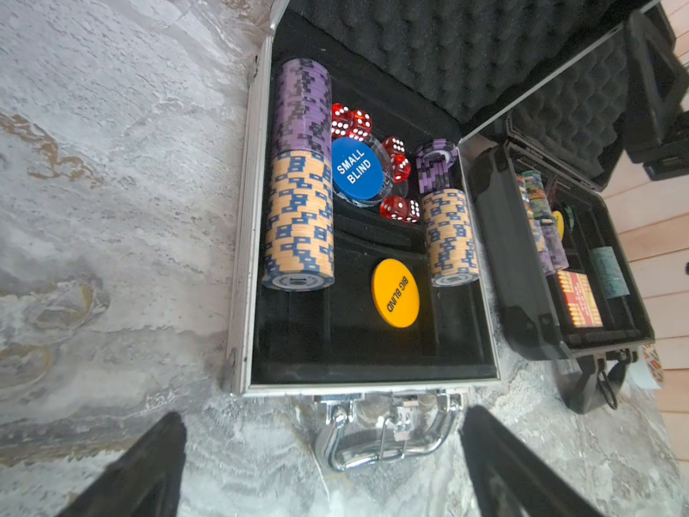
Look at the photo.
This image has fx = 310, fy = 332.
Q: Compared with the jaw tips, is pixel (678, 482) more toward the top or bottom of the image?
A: bottom
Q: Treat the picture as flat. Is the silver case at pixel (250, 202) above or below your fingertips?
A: above
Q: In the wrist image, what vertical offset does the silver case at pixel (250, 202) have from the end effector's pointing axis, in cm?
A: up by 3.0 cm
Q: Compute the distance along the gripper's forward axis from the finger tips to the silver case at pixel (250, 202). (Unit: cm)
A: 10.0 cm
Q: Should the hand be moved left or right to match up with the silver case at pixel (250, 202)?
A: left
